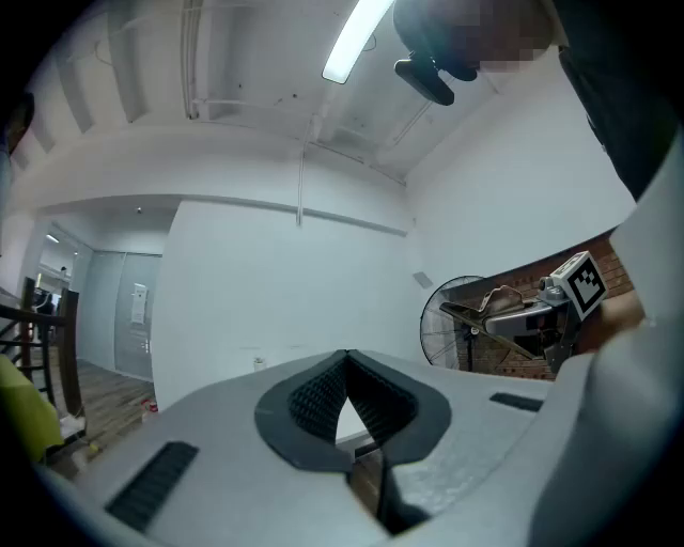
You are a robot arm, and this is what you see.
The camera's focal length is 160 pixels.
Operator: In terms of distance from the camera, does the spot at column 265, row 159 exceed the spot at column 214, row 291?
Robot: yes
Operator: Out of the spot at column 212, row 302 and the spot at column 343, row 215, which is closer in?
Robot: The spot at column 212, row 302 is closer.
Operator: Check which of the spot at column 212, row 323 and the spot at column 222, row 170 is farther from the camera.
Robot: Looks like the spot at column 222, row 170.
